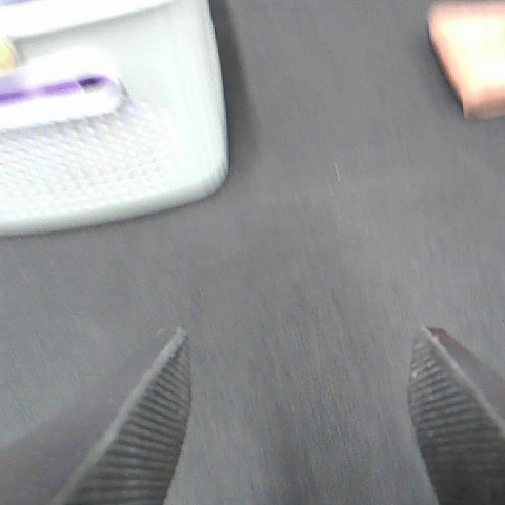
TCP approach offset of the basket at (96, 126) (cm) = 26.9
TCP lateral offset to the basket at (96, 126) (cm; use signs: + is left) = +13.8
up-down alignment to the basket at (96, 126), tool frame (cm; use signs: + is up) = +1.0
